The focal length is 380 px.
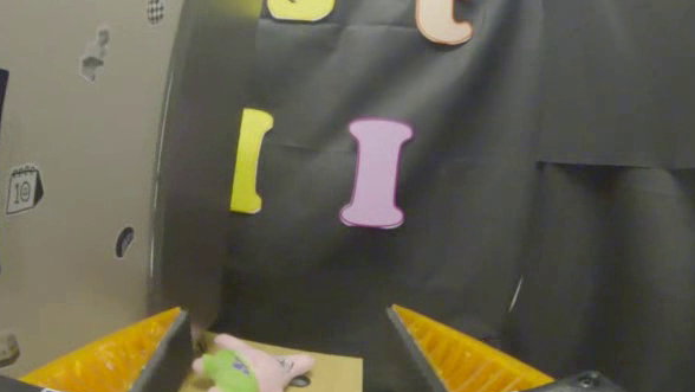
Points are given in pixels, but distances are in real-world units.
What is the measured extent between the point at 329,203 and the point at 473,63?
580mm

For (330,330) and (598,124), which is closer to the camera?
(598,124)

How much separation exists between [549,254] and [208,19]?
3.088 feet

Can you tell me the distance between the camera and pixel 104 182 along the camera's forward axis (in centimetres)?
35.2

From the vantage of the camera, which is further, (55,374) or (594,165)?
(594,165)

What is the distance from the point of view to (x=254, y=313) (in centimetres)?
104.2

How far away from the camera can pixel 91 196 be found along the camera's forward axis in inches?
13.09

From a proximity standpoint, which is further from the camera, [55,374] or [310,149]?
[310,149]

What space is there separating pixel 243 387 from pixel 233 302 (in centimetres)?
48.4

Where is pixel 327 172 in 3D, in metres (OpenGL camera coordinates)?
(-0.050, 0.070, -0.985)

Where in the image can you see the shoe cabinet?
[62,127]

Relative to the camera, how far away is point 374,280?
1.009 m

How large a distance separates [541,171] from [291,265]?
738 mm

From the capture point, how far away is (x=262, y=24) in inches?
37.59

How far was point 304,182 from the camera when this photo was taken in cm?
99.2

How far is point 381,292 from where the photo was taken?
1.012 m

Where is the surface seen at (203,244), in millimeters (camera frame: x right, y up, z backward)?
(-257, -105, -653)

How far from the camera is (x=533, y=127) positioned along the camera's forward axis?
3.092ft
